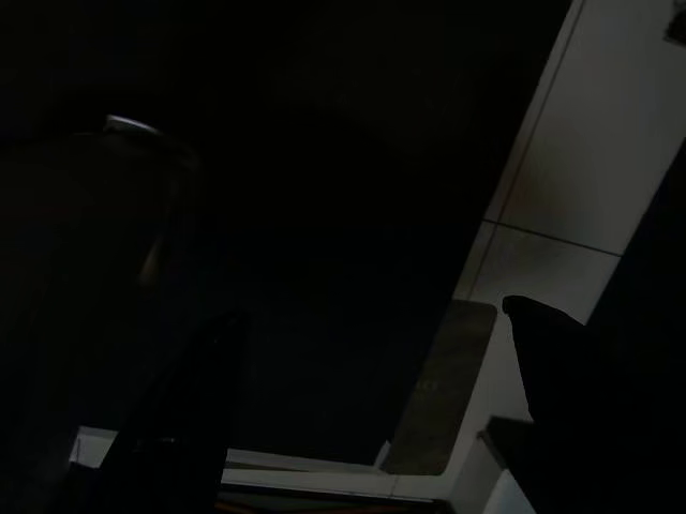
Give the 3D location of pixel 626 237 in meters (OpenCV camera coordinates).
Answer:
(0.408, -0.014, 0.618)

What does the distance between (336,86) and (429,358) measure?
0.41 m

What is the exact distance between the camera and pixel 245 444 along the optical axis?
65.2cm

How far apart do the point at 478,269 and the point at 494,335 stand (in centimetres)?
11.7

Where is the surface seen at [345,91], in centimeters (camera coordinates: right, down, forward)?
(0.3, -17.9, 49.7)

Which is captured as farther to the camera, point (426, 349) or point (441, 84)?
point (426, 349)

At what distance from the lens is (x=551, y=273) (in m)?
0.62

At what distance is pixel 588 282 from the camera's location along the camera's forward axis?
0.64m

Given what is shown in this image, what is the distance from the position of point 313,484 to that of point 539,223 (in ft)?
1.76

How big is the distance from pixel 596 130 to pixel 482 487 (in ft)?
1.80

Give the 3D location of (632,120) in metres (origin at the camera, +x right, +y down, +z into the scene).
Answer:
(0.376, -0.164, 0.559)

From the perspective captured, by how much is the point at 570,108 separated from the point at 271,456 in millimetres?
651

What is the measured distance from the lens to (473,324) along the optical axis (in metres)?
0.64

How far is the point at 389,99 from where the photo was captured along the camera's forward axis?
1.661ft

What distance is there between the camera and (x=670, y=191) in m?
0.60

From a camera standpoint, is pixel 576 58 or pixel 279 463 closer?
pixel 576 58

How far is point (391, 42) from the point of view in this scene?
19.16 inches

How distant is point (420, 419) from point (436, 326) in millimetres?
167

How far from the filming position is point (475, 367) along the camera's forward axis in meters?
0.66

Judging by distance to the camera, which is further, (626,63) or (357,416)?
(357,416)

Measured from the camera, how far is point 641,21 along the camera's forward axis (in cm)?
51.8
